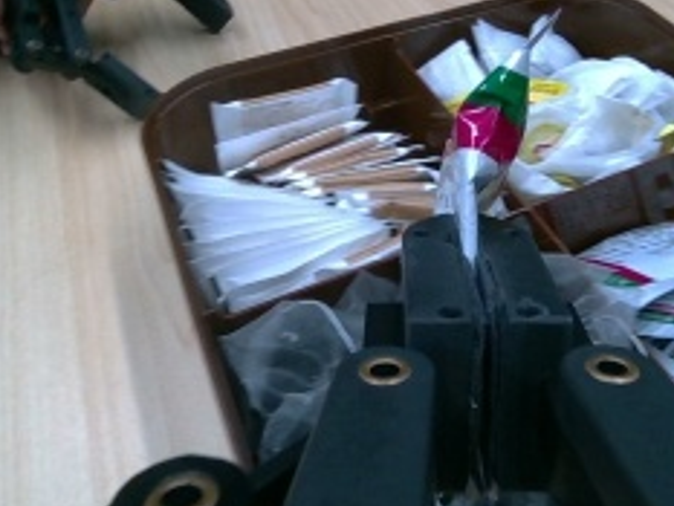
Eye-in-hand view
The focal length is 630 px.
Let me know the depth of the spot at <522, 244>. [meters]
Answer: 0.098 m
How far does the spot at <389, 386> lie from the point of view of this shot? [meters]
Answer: 0.068 m
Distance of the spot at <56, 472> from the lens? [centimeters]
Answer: 24.2 cm
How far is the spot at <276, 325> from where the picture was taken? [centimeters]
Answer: 20.6 cm
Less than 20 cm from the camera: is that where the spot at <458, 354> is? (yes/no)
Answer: yes
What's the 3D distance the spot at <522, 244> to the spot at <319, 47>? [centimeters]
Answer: 22.8 cm
